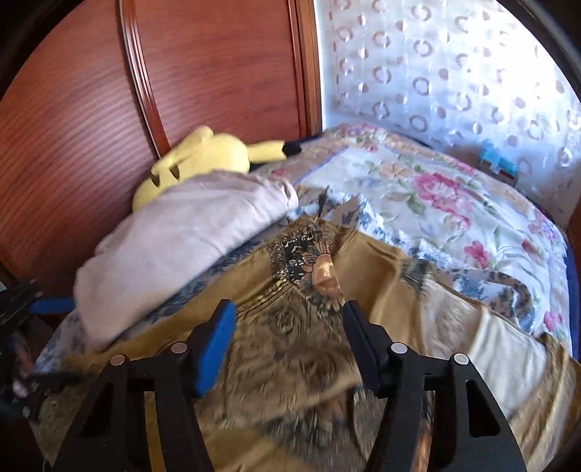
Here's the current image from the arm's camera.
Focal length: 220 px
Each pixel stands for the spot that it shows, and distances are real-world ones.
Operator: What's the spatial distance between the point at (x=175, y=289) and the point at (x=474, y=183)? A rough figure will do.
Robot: 1.00m.
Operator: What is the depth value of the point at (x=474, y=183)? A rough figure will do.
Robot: 0.65m.
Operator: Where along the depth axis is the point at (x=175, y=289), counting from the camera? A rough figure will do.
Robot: 0.16m.
